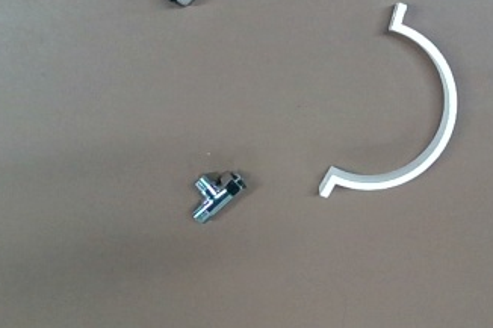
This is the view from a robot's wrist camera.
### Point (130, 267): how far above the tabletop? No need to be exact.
0 cm.

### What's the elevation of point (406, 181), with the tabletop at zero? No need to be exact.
2 cm.

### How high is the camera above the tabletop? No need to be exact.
56 cm.

